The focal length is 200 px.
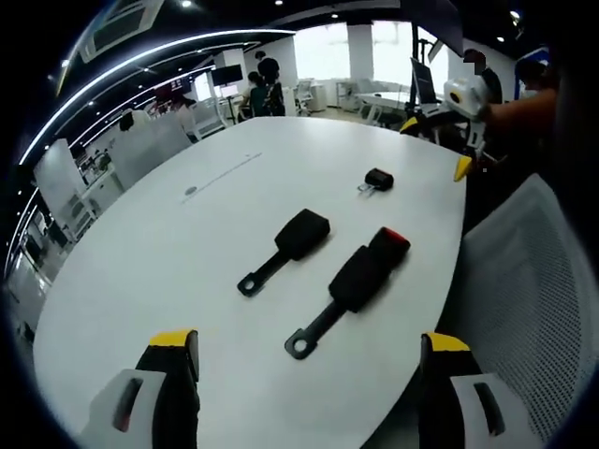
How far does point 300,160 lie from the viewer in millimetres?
490

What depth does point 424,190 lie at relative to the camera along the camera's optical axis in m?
0.368

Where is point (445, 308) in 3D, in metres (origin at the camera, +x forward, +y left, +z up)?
(0.228, -0.200, -0.102)

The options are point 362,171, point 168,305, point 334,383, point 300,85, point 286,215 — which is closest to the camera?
point 334,383

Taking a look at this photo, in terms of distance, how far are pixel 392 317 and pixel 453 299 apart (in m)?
0.114

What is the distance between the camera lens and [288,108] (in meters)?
3.023

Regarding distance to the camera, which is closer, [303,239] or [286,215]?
[303,239]

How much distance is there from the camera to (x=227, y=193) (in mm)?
422

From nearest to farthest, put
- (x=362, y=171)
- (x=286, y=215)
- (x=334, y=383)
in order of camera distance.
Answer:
1. (x=334, y=383)
2. (x=286, y=215)
3. (x=362, y=171)

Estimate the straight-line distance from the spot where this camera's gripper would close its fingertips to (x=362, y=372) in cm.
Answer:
11.4

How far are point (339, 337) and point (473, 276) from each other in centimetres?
21.1

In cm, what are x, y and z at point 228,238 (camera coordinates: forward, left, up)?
(32.1, 13.6, -0.1)

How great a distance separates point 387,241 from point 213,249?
10.69 inches

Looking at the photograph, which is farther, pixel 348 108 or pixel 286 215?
pixel 348 108

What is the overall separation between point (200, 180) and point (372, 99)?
2272mm

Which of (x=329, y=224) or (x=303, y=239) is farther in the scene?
(x=329, y=224)

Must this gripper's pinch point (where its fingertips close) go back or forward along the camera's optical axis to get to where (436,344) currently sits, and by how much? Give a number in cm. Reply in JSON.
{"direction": "back", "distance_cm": 4.0}

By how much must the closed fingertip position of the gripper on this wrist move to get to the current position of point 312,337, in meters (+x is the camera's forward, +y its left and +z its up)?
(0.087, -0.001, -0.051)

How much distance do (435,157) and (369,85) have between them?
2.679 meters

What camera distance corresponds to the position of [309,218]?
0.291 metres

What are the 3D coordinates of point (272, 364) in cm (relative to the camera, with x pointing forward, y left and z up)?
(18.6, 3.9, -13.9)

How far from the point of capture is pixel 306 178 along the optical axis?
424 mm

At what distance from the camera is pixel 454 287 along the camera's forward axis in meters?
0.240

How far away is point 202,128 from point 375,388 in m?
2.591

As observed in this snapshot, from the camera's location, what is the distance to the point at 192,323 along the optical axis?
0.221 metres

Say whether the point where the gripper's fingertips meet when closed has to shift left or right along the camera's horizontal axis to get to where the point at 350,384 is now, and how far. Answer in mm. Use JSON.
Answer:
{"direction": "right", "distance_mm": 41}

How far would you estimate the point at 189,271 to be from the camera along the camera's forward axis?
0.922ft
